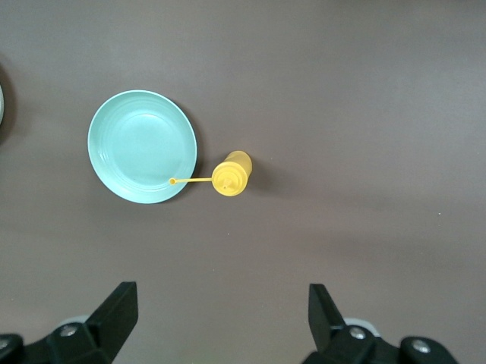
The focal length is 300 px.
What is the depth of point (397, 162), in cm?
50.5
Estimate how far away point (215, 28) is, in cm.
48.6
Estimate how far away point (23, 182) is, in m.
0.575
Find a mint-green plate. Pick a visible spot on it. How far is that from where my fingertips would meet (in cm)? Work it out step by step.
Where the fingertips would meet: pixel (225, 290), depth: about 16.4 cm
Mint-green plate: pixel (140, 136), depth: about 52.9 cm
Ahead = object depth - fingertip depth = 52.9 - 16.4 = 36.5 cm
Right of the fingertips: about -17.7 cm
Down from the fingertips: about -14.5 cm
Distance = sqrt(ahead^2 + right^2 + down^2) = sqrt(36.5^2 + (-17.7)^2 + (-14.5)^2) = 43.1 cm
